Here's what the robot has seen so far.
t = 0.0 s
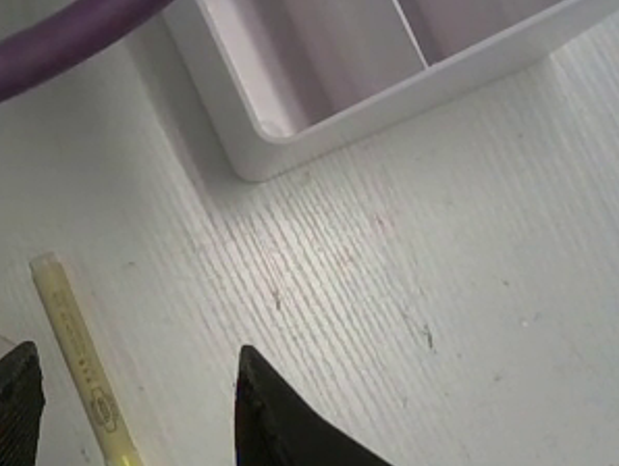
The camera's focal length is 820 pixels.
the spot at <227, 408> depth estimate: 309 mm
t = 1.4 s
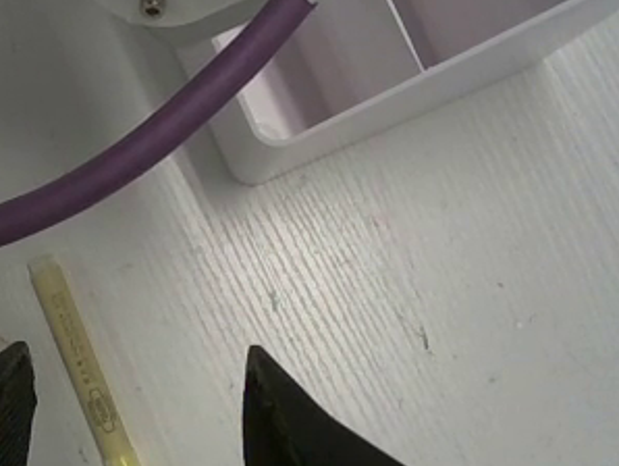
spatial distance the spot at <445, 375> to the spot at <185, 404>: 103 mm
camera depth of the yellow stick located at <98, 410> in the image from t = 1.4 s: 293 mm
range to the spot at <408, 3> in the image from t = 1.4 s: 338 mm
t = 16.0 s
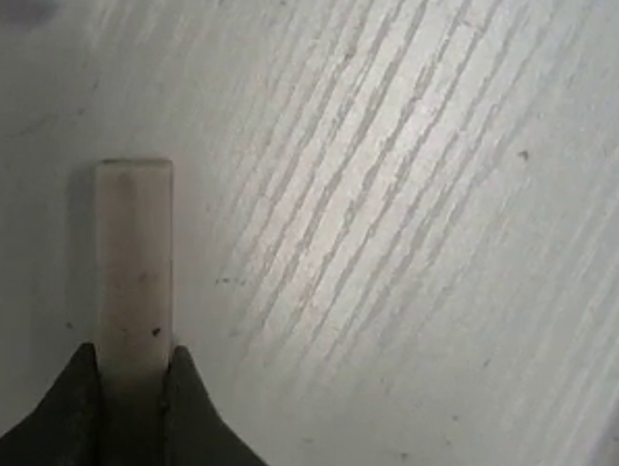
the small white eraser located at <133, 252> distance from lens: 130 mm
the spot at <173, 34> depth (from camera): 139 mm
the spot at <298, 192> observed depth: 146 mm
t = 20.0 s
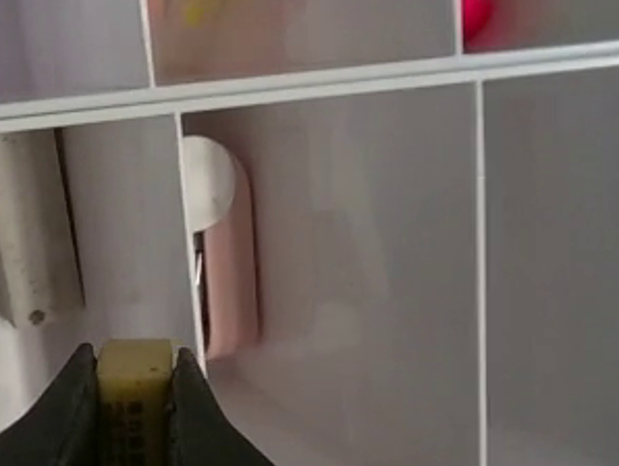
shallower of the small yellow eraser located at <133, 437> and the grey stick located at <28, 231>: the small yellow eraser
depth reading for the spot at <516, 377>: 219 mm
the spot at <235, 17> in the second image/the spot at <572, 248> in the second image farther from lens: the spot at <572, 248> in the second image
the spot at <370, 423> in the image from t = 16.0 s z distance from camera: 155 mm
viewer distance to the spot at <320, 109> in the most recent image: 197 mm
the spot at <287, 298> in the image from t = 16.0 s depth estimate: 149 mm
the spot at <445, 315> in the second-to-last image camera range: 154 mm
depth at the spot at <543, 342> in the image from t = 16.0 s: 158 mm
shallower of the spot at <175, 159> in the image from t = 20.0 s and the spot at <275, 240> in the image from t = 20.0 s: the spot at <175, 159> in the image from t = 20.0 s
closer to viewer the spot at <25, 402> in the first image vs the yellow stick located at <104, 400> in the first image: the spot at <25, 402> in the first image
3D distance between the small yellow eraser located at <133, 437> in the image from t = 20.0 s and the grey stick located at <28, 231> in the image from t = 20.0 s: 117 mm
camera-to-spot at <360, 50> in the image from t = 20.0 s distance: 170 mm
